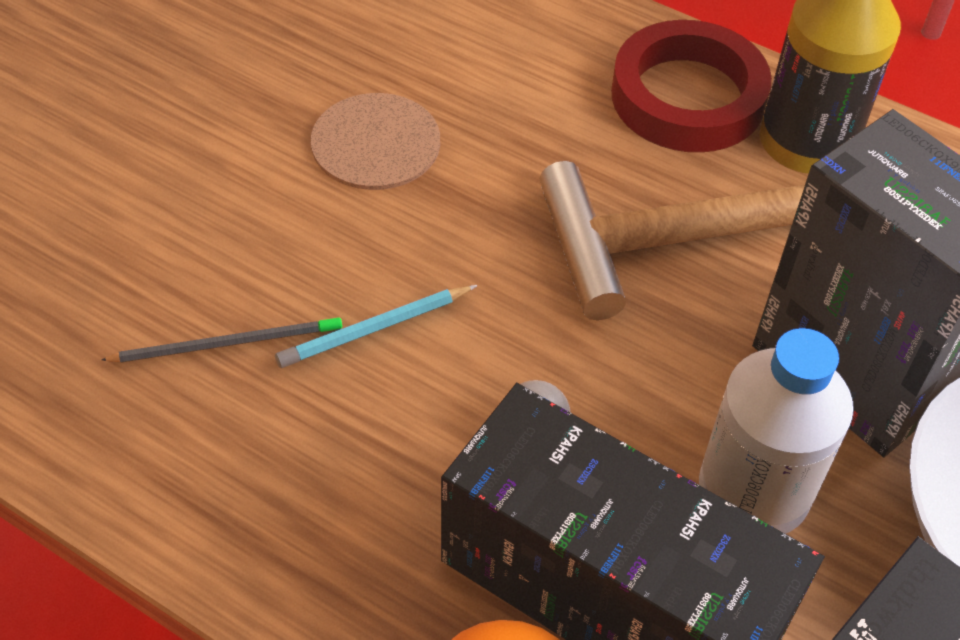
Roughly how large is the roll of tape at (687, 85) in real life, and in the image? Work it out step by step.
True span ≈ 10.6 cm
Edge pixels: (613, 75), (767, 97)
Span in pixels = √((767 − 613)² + (97 − 75)²) = 156 px
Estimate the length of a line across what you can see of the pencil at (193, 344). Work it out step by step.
True span ≈ 14.2 cm
Edge pixels: (101, 359), (341, 322)
Span in pixels = √((341 − 101)² + (359 − 322)²) = 243 px
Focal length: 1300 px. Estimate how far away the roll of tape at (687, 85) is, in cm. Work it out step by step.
Depth = focal length × true span / span in pixels = 1300 × 10.6 / 156 = 88.3 cm
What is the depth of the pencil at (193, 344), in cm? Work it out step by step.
Depth = focal length × true span / span in pixels = 1300 × 14.2 / 243 = 76.0 cm
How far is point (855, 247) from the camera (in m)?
0.668
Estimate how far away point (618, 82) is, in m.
0.890
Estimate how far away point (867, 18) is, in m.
0.784
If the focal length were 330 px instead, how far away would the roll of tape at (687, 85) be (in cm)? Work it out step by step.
Depth = focal length × true span / span in pixels = 330 × 10.6 / 156 = 22.4 cm
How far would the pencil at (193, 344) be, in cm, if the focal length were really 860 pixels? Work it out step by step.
Depth = focal length × true span / span in pixels = 860 × 14.2 / 243 = 50.3 cm
